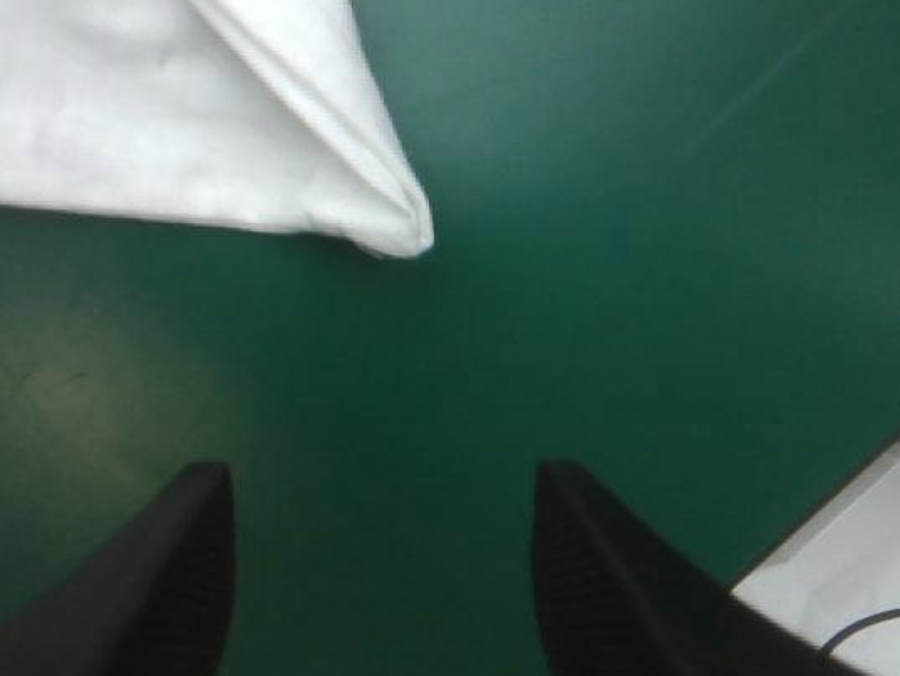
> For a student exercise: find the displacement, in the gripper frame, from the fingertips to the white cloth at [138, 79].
That's 0.05 m to the left, 0.05 m up and 0.07 m forward.
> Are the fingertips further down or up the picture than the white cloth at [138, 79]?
The fingertips are further down in the picture.
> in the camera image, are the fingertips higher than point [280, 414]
No.
